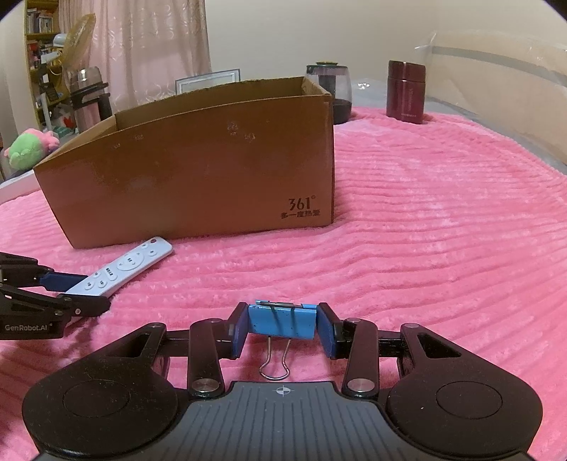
checking depth order, the maroon flask located at [406, 92] or the box located at [198, 170] nearer the camera?
A. the maroon flask
B. the box
Answer: B
Which has more distance from the camera: the blue binder clip located at [281, 321] or the remote located at [124, 266]?
A. the remote
B. the blue binder clip
Answer: A
How far away does the spot at pixel [78, 282] sit from the point where this was shot?
A. 9 cm
B. 20 cm
Answer: B
Where along the depth axis is the spot at pixel [365, 30], counting from the camera?
A. 102 cm
B. 51 cm
Answer: A
the depth at the spot at pixel [338, 23]?
A. 16 cm
B. 55 cm
C. 30 cm
D. 100 cm
Answer: D
